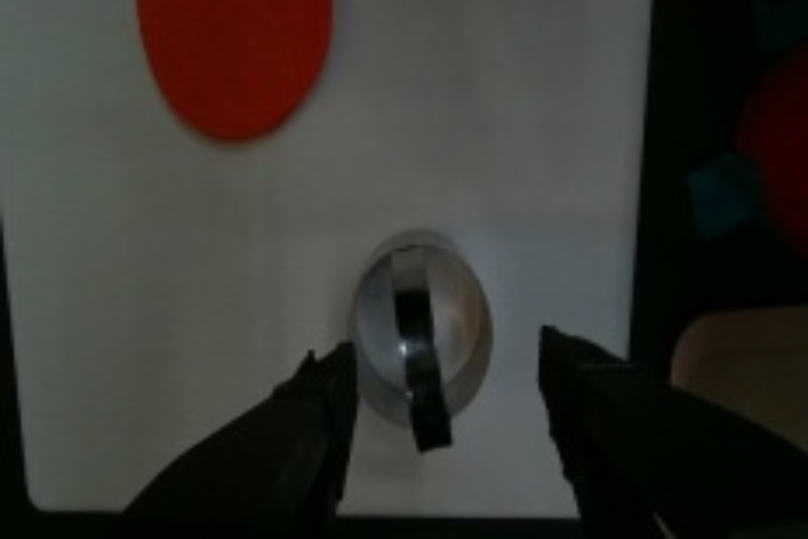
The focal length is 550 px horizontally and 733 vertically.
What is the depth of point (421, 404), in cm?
18.1
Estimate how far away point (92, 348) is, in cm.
24.2
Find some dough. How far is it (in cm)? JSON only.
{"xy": [236, 1], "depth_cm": 21.8}
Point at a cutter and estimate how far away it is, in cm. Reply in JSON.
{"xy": [421, 334], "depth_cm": 18.2}
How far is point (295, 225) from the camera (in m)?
0.236
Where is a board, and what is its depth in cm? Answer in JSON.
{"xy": [498, 61], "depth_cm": 22.8}
